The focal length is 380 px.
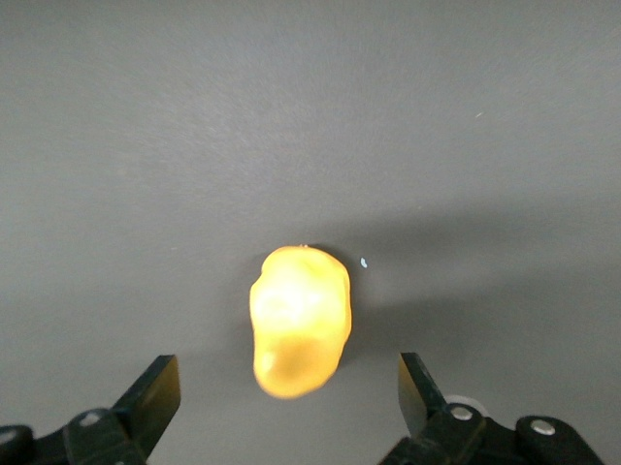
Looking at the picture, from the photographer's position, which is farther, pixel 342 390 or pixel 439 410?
pixel 342 390

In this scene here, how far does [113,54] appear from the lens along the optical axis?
240 mm

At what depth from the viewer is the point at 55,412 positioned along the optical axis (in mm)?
278

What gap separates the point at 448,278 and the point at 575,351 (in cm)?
10.3

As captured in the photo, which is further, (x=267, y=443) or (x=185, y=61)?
(x=267, y=443)

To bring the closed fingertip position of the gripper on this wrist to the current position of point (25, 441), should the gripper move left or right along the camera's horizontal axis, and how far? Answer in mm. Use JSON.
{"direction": "left", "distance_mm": 64}

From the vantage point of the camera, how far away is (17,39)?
0.791 ft

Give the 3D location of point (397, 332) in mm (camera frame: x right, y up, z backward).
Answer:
(58, -66, -259)

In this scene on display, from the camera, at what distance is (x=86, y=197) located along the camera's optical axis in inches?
10.00

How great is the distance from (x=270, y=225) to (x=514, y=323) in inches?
7.06

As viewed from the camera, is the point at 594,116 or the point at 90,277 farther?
the point at 90,277

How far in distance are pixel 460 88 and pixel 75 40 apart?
0.248 m

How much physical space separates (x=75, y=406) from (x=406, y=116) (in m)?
0.314

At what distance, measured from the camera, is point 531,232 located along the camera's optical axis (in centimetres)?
24.6

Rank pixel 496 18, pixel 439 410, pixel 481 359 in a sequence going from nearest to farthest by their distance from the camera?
1. pixel 439 410
2. pixel 496 18
3. pixel 481 359

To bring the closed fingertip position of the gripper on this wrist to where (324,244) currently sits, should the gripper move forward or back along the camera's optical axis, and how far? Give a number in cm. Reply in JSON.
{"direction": "forward", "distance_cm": 8.9}

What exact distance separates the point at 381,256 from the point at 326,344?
72mm

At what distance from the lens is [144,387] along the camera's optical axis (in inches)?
4.84

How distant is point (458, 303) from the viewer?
0.836 ft

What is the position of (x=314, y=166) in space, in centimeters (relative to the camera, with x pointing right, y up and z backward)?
(0.1, 4.6, -24.5)

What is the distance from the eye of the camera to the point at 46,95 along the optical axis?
0.245 metres

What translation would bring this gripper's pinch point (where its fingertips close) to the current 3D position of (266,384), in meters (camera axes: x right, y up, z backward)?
(-0.017, -0.024, -0.056)

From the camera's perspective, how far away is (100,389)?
0.274 meters

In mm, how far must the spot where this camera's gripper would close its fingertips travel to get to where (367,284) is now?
107

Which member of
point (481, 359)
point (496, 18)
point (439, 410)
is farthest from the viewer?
point (481, 359)

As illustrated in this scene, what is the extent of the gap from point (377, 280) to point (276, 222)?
7.9cm

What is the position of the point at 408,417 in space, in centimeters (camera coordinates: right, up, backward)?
(3.4, -6.5, -13.5)
